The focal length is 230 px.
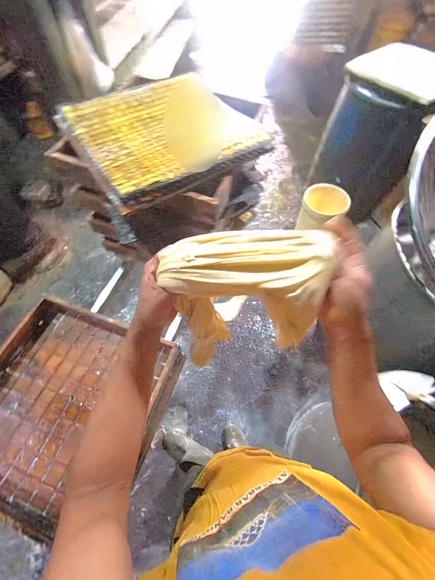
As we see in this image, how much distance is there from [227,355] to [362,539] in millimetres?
1294

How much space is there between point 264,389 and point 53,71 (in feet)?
6.970

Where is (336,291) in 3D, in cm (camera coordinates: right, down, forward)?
(15.9, 0.2, 30.7)

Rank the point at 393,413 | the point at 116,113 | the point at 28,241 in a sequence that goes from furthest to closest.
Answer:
the point at 28,241, the point at 116,113, the point at 393,413

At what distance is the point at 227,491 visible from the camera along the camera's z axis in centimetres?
36.4

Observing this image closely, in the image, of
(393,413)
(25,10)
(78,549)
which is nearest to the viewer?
(78,549)

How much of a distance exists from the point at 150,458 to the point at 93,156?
1.339 metres

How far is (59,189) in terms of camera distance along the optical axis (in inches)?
78.82

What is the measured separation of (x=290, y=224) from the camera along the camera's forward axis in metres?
2.131

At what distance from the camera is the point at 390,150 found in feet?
4.977

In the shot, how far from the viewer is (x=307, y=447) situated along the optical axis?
3.230 ft

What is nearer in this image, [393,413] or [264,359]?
[393,413]

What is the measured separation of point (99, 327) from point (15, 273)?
1.286m

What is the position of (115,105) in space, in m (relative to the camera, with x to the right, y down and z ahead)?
(-0.332, -0.597, 0.746)

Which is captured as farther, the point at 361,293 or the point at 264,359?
the point at 264,359

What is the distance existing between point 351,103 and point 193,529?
211.4 cm

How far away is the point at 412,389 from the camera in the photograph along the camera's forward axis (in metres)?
0.634

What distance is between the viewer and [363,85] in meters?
1.354

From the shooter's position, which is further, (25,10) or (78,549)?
(25,10)

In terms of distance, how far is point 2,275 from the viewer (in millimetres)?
1591

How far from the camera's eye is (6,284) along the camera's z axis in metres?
1.612

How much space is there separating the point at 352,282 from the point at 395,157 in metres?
1.803

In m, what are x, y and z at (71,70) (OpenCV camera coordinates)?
(-0.771, -1.159, 1.217)
